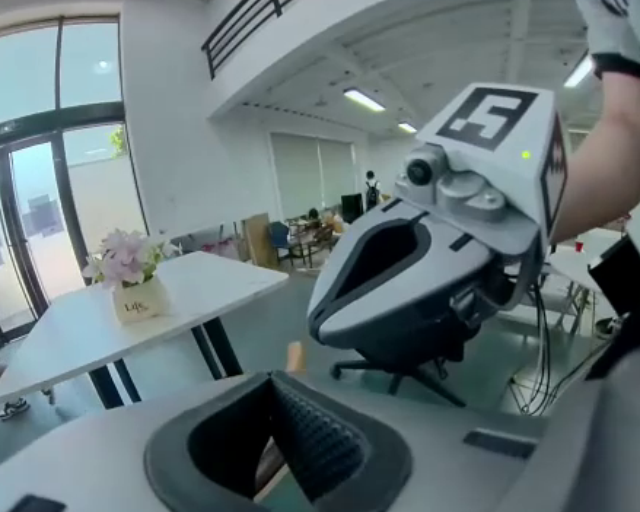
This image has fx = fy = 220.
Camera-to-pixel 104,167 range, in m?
Approximately 1.85 metres.
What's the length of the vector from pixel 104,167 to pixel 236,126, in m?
My estimate is 2.07 metres.
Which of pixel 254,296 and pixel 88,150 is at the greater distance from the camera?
Looks like pixel 88,150.
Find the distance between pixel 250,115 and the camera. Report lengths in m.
It's roughly 3.22 metres from the lens.
